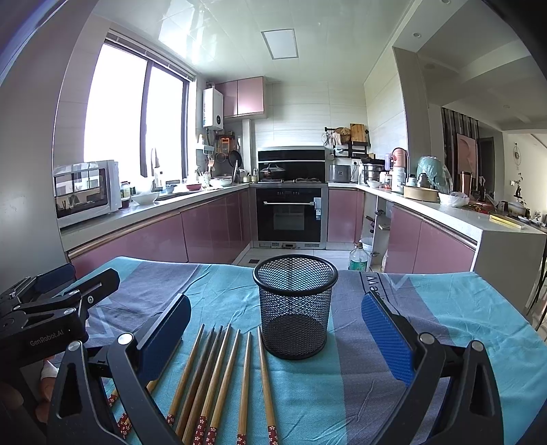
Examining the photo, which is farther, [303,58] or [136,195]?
[303,58]

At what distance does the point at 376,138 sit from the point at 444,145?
1.417 m

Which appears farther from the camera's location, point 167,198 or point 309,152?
point 309,152

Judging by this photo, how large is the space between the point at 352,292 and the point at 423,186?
1.170m

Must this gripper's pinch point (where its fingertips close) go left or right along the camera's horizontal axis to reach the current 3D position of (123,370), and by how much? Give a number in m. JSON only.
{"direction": "left", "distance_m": 0.050}

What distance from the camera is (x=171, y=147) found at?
1922 millimetres

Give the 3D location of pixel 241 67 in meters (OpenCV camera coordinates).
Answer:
(-0.405, -2.056, 1.919)

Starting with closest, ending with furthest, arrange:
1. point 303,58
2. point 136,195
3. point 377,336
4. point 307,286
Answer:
point 377,336, point 307,286, point 136,195, point 303,58

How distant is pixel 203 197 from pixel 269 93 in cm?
212.8

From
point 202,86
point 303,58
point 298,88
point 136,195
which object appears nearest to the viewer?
point 136,195

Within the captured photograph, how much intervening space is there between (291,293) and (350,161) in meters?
2.826

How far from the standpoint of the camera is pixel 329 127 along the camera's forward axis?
251.8 cm

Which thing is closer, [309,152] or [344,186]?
[344,186]

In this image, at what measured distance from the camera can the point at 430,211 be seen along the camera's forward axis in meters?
0.699

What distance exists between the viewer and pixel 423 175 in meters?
1.065

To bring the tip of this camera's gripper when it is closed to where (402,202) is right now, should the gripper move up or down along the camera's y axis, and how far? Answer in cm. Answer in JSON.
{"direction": "up", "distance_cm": 22.8}

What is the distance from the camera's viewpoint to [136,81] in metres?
1.145

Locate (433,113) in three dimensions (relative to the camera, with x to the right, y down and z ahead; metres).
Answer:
(2.383, -1.860, 2.047)

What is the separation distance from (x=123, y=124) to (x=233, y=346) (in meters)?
1.819

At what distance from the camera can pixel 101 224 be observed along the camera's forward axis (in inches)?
22.12

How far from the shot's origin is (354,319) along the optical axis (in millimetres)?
269

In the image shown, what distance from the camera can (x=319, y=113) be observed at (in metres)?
2.478

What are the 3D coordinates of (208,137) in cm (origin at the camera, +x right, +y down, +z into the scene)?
(-83.3, -124.7, 231.7)

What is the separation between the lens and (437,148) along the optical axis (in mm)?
2233

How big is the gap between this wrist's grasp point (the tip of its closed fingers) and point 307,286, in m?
0.114

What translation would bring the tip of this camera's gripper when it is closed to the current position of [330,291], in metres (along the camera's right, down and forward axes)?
(0.054, 0.017, 0.069)

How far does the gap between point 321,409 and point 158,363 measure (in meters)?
0.162
